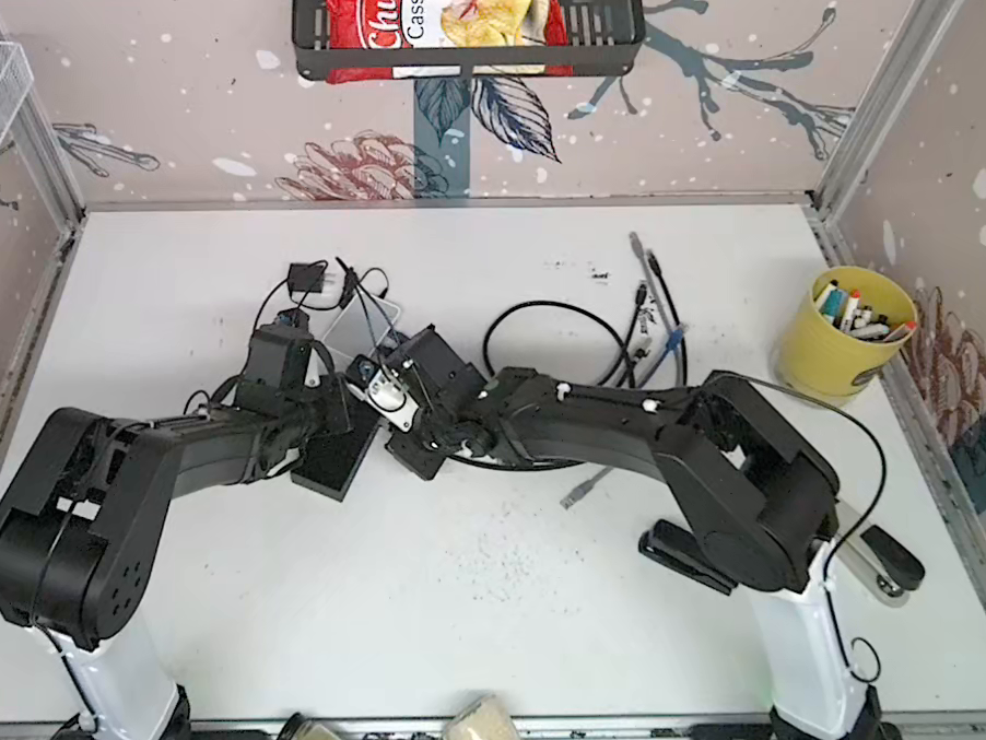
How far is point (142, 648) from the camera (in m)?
0.591
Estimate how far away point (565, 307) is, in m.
1.111
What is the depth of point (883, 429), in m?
0.998
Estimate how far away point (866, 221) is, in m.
1.212
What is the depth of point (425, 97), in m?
1.166
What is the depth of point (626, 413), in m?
0.601
